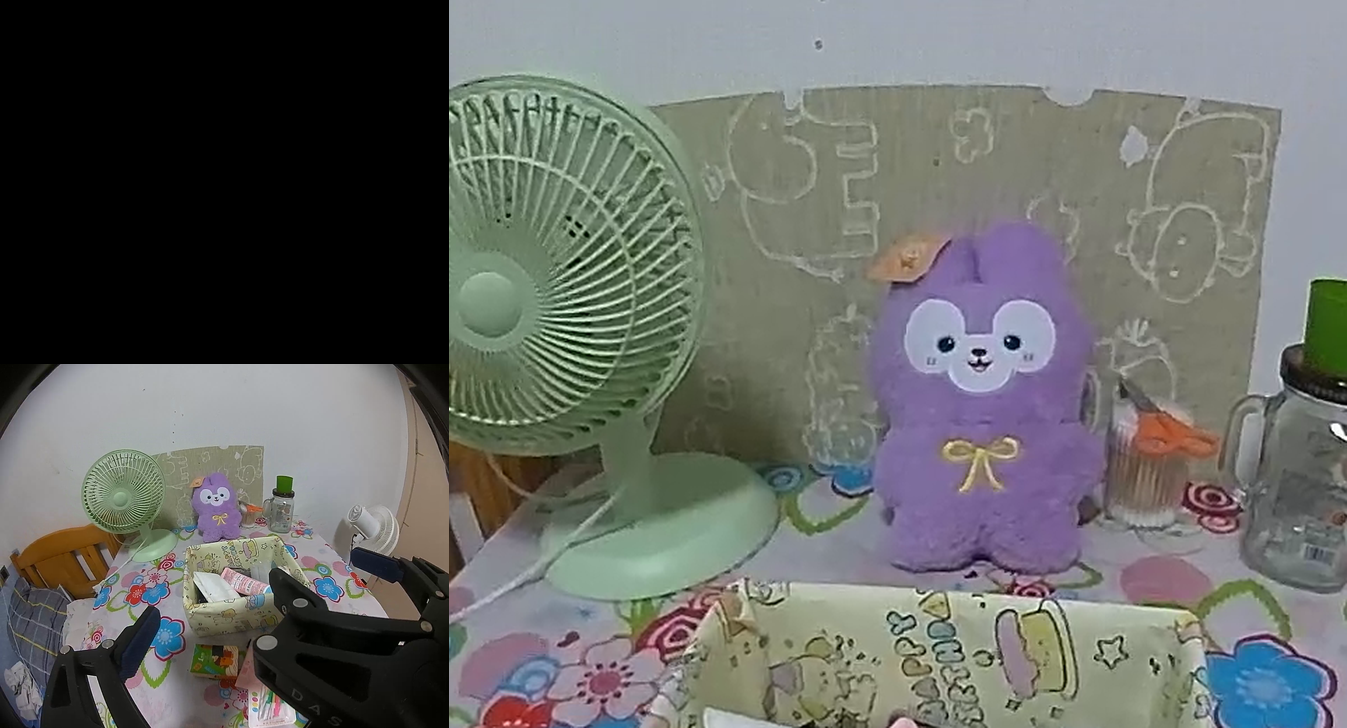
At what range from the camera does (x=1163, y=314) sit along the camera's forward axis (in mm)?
592

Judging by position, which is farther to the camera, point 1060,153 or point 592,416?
point 1060,153

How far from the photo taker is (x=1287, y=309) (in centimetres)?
57.2

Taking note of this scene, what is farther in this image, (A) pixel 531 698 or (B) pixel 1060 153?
(B) pixel 1060 153

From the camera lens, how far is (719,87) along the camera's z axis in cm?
59.0

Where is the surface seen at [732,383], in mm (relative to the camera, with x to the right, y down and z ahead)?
(-127, 12, 667)

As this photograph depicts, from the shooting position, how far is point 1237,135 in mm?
540

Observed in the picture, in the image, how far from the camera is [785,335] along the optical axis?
64.7 centimetres

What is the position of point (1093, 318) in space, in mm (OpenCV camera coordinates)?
(136, -34, 602)

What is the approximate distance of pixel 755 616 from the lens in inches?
13.84

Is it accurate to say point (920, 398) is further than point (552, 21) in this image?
No

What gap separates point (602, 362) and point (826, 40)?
0.909 feet

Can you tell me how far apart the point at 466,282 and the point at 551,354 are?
0.200 feet

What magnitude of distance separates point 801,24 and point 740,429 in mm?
316

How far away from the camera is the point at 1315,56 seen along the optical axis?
1.674 feet

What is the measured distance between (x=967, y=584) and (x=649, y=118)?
12.83 inches

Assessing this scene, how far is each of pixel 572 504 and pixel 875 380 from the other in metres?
0.243

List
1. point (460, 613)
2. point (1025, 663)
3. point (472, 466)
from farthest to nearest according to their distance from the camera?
point (472, 466) > point (460, 613) > point (1025, 663)

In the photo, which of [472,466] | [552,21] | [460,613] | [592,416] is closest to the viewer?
[592,416]

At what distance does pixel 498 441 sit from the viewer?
1.521 feet

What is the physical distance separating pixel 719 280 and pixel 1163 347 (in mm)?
326

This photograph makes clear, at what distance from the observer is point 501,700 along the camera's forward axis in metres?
0.431

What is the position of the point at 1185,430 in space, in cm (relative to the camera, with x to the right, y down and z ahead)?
(17.8, 3.7, 51.7)
